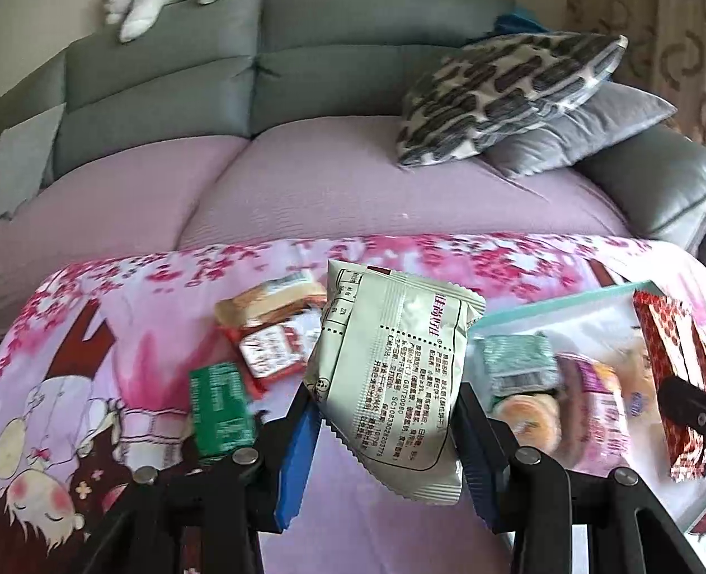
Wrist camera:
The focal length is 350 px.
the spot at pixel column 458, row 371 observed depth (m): 0.11
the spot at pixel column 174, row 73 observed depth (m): 0.77
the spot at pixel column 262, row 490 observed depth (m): 0.07
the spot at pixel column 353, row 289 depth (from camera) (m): 0.11
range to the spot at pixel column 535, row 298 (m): 0.31
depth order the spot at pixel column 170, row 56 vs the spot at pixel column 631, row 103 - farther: spot at pixel column 170, row 56
